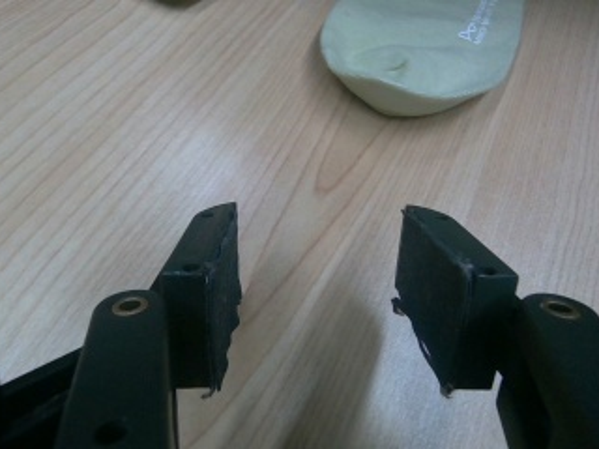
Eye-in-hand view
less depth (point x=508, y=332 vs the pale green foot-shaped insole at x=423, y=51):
point x=508, y=332
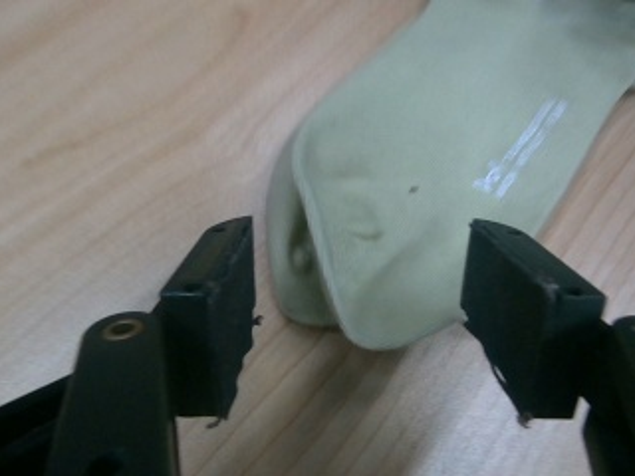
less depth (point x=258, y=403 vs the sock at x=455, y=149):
point x=258, y=403
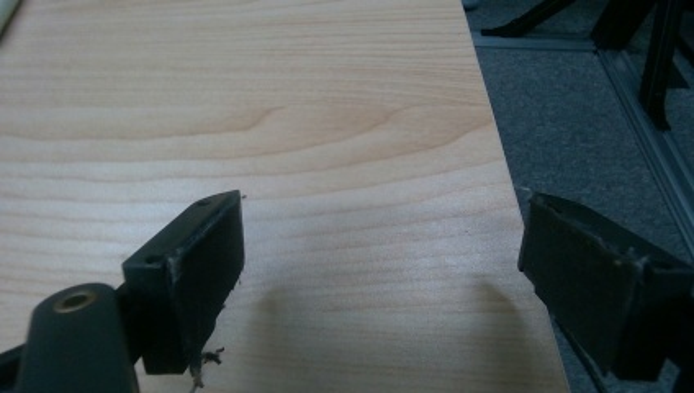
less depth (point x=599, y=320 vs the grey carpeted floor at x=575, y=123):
point x=599, y=320
